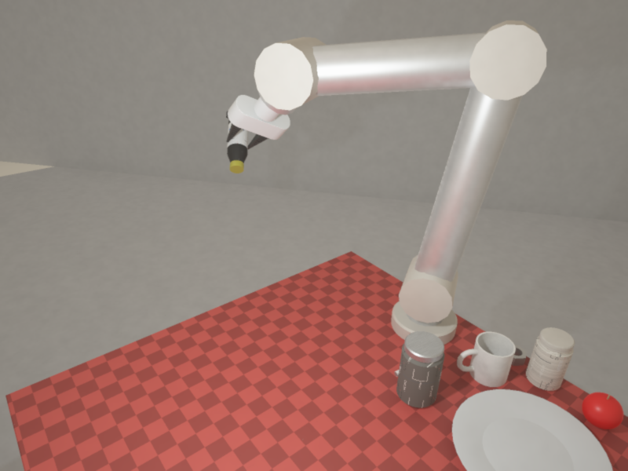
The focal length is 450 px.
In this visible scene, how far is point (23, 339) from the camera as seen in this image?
7.129 ft

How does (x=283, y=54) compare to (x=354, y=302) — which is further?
(x=354, y=302)

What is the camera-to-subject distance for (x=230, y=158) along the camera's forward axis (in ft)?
3.17

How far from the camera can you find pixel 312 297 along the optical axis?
1120 millimetres

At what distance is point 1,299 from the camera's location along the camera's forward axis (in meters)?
2.45

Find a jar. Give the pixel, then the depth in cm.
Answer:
(420,369), 78.0 cm

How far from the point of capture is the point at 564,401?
84.7cm

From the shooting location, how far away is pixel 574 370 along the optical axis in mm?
2044

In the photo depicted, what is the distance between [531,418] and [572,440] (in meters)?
0.07

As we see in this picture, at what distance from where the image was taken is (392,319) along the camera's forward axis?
3.353 feet

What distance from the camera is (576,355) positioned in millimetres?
2129

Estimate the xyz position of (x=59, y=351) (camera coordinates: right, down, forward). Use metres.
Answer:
(-1.184, 0.538, 2.106)

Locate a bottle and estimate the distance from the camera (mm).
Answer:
[238,150], 963 mm

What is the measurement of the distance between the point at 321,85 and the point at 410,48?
15.6 cm

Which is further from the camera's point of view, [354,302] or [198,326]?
[354,302]

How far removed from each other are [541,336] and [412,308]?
0.24m

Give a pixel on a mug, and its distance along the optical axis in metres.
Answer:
(487, 363), 0.855 metres

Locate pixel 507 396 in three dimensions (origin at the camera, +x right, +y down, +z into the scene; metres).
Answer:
(0.357, 0.298, 0.836)

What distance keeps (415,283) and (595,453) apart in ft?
1.32

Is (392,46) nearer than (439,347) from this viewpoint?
Yes
